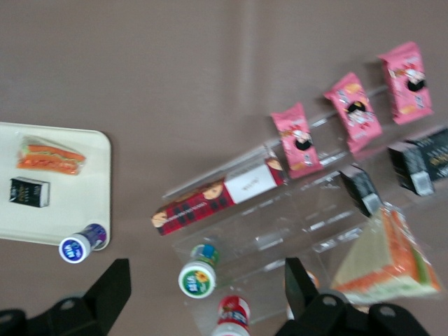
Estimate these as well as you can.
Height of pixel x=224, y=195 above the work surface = 11.2 cm
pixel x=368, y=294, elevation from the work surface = 20.3 cm
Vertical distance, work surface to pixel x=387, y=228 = 19.0 cm
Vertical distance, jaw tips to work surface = 40.0 cm
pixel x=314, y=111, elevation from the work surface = 0.0 cm
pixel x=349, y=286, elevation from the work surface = 18.9 cm
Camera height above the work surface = 54.3 cm
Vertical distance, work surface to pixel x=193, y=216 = 11.1 cm
